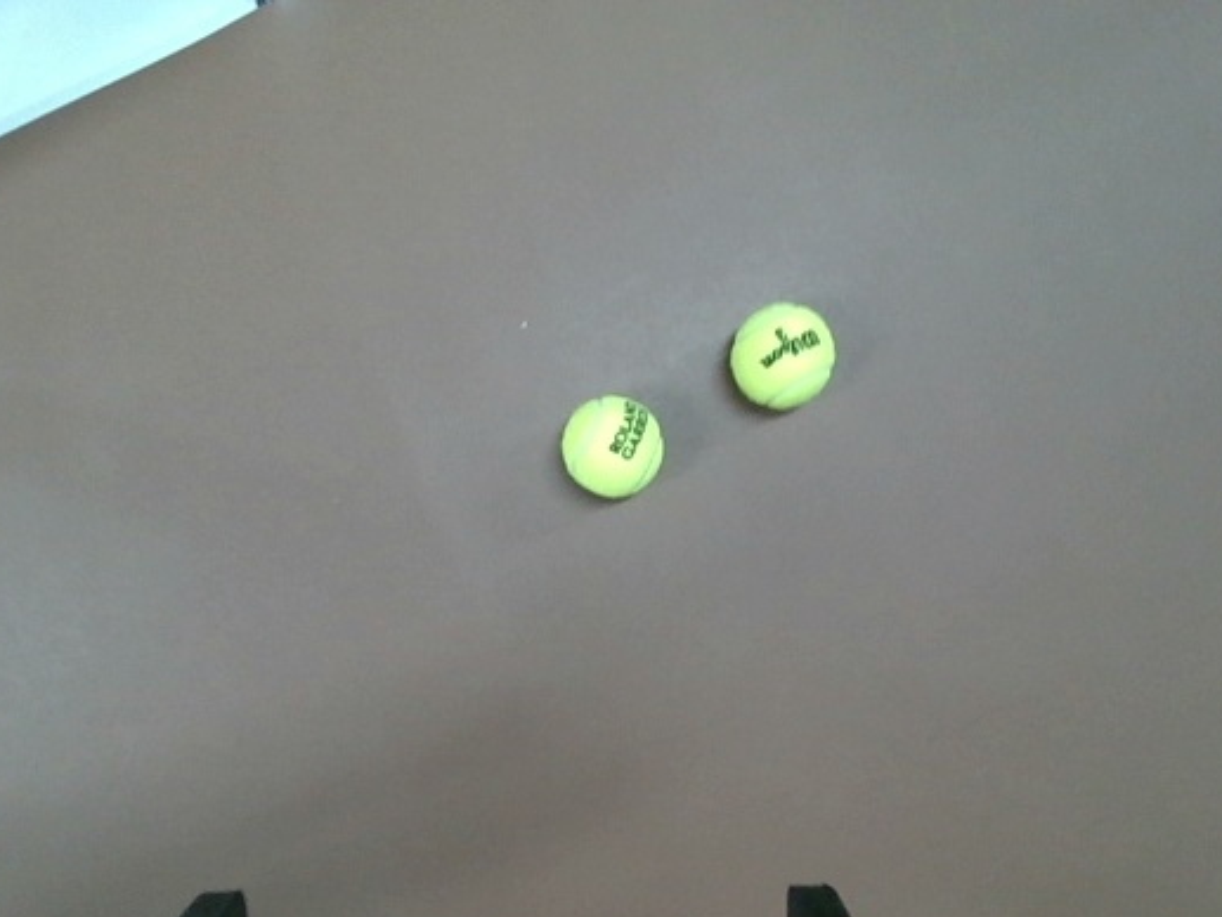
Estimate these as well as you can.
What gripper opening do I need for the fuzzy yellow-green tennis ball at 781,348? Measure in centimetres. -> 6.6
